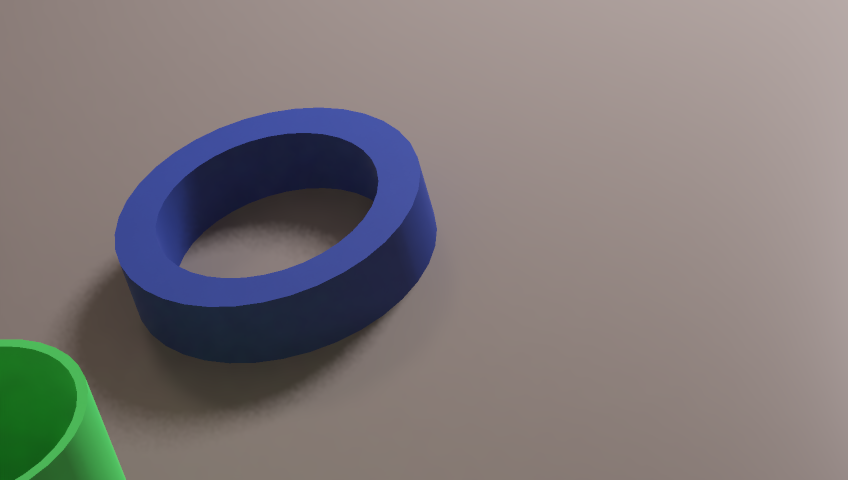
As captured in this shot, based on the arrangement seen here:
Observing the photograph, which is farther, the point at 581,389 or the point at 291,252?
the point at 291,252

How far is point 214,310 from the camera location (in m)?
0.956

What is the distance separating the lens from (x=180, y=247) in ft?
3.343

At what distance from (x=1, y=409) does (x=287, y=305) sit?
0.132 metres

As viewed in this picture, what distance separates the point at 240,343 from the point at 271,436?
40mm

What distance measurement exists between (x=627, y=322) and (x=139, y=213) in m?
0.175

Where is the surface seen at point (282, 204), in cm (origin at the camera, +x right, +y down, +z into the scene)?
(-4.8, -1.2, 103.2)

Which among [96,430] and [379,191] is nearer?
[96,430]

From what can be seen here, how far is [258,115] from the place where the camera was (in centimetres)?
103.4

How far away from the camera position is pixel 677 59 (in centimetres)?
104.4

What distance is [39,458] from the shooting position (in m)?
0.859

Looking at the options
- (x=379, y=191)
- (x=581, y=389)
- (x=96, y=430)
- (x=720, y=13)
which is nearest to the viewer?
(x=96, y=430)

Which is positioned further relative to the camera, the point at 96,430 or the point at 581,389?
the point at 581,389

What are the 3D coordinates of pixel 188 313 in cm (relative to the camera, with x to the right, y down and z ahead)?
(-7.5, 2.3, 96.2)

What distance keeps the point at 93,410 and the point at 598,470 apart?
0.534 ft

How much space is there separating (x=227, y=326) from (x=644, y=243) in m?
0.136

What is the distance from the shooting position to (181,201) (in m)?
1.017

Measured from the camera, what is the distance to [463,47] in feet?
3.547

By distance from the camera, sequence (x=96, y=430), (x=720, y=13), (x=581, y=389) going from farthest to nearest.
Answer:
(x=720, y=13) → (x=581, y=389) → (x=96, y=430)

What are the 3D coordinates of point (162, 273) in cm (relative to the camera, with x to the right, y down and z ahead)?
(-8.5, 1.1, 97.6)

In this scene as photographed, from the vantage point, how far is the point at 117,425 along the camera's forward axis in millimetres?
959

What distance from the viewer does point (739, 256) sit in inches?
37.49

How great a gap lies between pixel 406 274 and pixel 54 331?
0.123 meters
